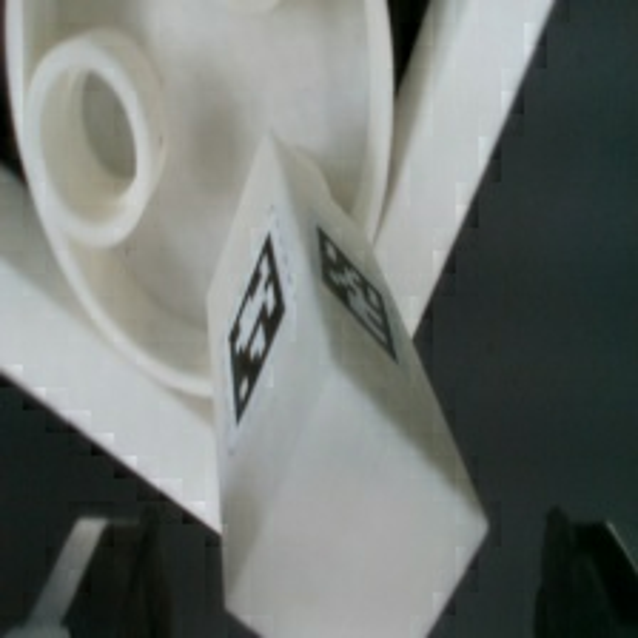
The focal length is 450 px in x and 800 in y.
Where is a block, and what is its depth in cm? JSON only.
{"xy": [351, 505], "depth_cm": 8.0}
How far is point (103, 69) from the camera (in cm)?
11.7
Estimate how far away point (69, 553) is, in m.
0.073
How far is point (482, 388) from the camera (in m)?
0.184
